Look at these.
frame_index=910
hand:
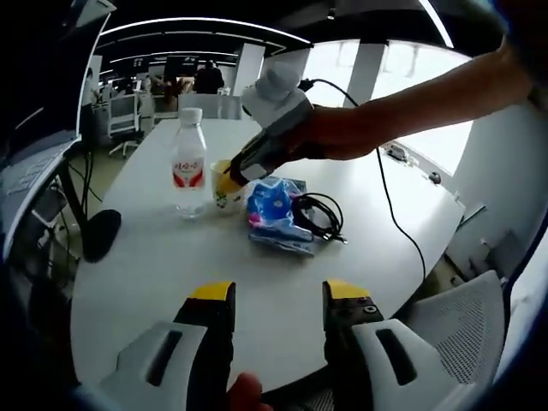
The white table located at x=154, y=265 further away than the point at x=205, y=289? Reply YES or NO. YES
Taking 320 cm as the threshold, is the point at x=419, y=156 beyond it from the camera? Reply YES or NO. NO
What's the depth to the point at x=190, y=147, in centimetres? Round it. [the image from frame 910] 21 cm
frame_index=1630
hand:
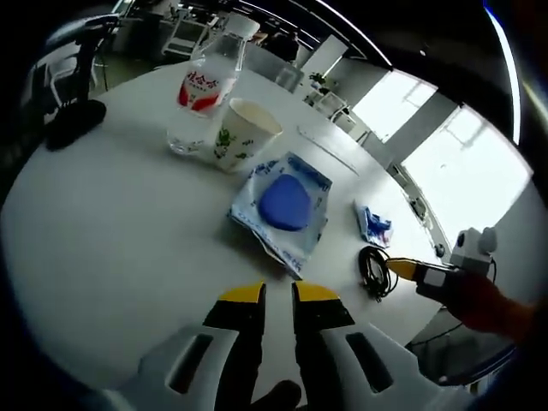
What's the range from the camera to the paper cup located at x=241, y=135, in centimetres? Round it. 18 cm
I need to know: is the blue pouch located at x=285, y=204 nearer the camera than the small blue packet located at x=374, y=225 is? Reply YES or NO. YES
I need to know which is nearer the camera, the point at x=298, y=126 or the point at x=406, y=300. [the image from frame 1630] The point at x=406, y=300
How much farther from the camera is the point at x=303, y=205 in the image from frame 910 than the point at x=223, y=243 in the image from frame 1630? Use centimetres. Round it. 19 cm
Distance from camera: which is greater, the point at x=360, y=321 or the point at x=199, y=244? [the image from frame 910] The point at x=199, y=244
